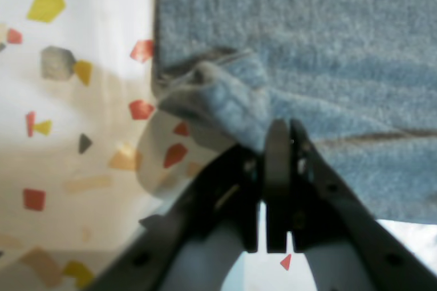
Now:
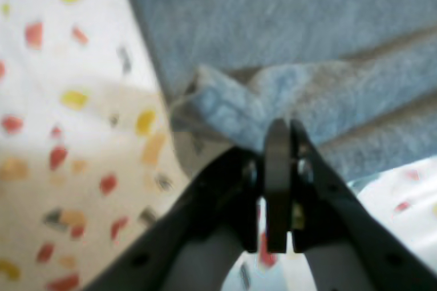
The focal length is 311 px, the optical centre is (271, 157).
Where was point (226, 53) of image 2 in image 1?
[344, 95]
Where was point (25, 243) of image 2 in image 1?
[88, 249]
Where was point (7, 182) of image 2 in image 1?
[87, 174]
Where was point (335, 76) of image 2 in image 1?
[429, 137]
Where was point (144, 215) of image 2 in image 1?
hidden
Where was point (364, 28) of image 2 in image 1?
out of view
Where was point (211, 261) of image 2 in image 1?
on the gripper
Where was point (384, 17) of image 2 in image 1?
out of view
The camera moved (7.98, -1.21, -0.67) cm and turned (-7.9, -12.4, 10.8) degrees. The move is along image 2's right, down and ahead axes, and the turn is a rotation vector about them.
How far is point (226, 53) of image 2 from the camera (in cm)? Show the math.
Same point in image 1: (344, 95)
Lens distortion: small
Without the rotation = (344, 95) rotated by (7.9, 12.4, -10.8) degrees = (405, 21)
Parallax in x = 405 − 226 = 179 px
Pixels from centre = 405 − 271 = 134 px
Depth = (focal length × move right − pixels from centre × move ahead) ÷ parallax = (311 × 7.98 − 134 × (-0.67)) ÷ 179 = (2481.78 − (-89.78)) ÷ 179 = 2571.56 ÷ 179 = 14.4 cm
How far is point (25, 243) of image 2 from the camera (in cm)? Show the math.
Same point in image 1: (88, 249)
Lens distortion: small
Without the rotation = (88, 249) rotated by (7.9, 12.4, -10.8) degrees = (187, 221)
Parallax in x = 187 − 25 = 162 px
Pixels from centre = 187 − 271 = -84 px
Depth = (focal length × move right − pixels from centre × move ahead) ÷ parallax = (311 × 7.98 − (-84) × (-0.67)) ÷ 162 = (2481.78 − 56.28) ÷ 162 = 2425.5 ÷ 162 = 15.0 cm
